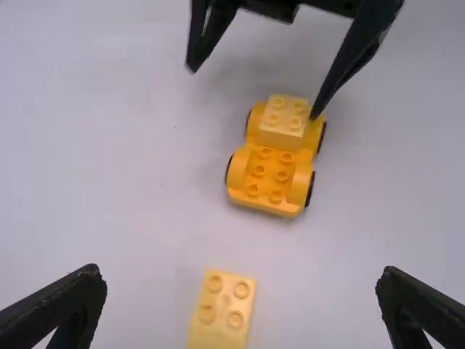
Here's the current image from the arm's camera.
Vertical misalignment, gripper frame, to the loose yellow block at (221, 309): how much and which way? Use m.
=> down 0.063 meters
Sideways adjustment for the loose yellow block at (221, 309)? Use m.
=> left 0.010 meters
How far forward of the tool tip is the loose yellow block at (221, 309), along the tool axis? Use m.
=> about 0.039 meters
